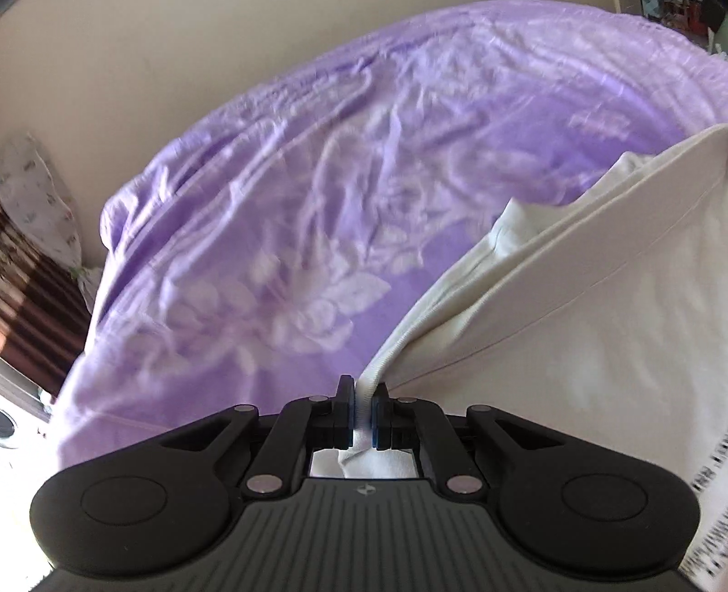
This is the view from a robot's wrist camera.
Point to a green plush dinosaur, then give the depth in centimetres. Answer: not found
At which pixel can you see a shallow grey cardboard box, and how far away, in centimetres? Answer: not in the image
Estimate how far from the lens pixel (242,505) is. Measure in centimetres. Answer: approximately 5.4 centimeters
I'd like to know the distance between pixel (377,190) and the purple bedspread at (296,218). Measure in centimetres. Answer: approximately 8.2 centimeters
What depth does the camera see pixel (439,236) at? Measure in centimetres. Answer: approximately 24.6 centimeters
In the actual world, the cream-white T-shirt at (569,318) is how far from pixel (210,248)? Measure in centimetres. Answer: approximately 29.8 centimeters
